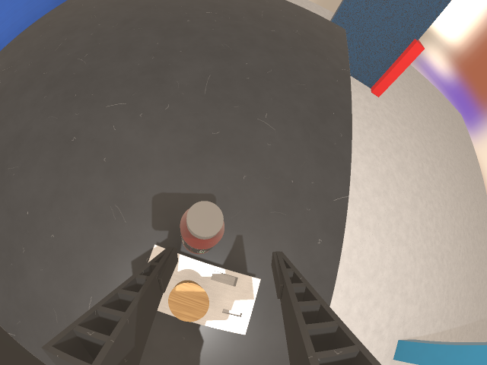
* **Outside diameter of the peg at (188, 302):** 3 cm
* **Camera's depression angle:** 63 degrees
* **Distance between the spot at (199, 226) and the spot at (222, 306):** 11 cm
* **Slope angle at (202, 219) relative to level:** 0 degrees
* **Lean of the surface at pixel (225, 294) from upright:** 90 degrees
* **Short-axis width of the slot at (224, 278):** 1 cm
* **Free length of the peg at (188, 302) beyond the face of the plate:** 6 cm
